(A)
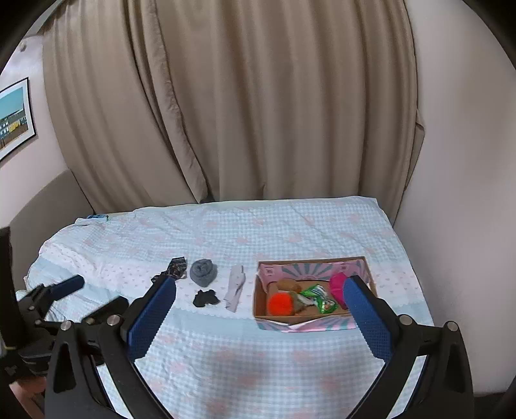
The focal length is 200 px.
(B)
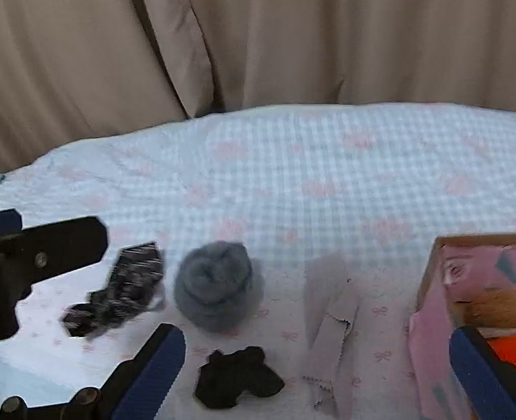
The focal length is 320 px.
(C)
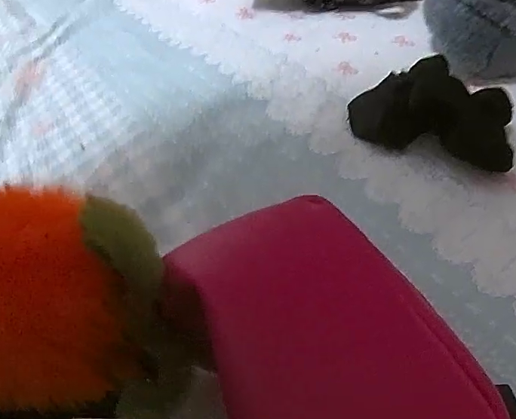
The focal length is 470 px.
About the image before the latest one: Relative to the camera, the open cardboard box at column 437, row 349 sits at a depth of 18.1 centimetres.
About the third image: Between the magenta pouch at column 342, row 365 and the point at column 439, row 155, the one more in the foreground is the magenta pouch at column 342, row 365.
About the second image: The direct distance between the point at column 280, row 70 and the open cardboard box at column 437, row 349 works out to 57.3 centimetres.
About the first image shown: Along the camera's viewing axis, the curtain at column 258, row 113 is 74.9 centimetres out.
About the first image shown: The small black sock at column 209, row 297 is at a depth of 54.9 centimetres.
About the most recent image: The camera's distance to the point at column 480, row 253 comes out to 15.2 centimetres.
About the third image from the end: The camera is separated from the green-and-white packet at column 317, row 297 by 47.3 centimetres.
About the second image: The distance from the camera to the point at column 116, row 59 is 58.3 centimetres.
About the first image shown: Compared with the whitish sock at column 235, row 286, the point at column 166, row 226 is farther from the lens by 26.8 centimetres.
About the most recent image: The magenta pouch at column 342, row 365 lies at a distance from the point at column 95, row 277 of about 5.9 centimetres.
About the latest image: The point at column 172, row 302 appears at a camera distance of 11.4 centimetres.
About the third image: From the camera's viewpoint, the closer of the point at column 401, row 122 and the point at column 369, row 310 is the point at column 369, row 310.
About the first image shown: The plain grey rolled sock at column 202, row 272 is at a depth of 58.6 centimetres.
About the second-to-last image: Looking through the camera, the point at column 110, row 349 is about 28.7 centimetres away.
